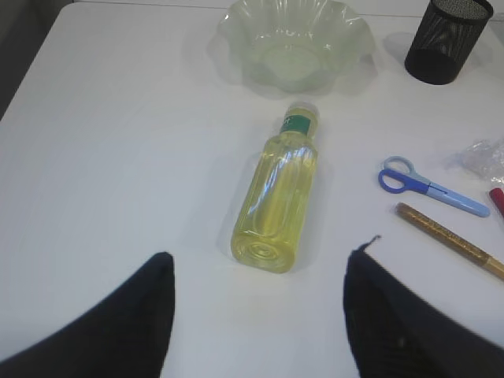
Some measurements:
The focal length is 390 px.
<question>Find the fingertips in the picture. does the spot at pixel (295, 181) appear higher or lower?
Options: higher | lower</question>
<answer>higher</answer>
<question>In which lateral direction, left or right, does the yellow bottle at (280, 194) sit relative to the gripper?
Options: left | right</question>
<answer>right</answer>
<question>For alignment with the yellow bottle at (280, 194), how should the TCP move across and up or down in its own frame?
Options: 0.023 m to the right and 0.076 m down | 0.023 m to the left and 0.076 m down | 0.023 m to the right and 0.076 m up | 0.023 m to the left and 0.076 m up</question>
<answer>0.023 m to the right and 0.076 m down</answer>
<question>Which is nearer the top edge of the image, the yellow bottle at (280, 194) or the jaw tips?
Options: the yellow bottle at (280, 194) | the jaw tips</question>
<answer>the yellow bottle at (280, 194)</answer>
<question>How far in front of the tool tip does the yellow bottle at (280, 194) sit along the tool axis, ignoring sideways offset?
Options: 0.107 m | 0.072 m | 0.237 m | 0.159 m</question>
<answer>0.237 m</answer>
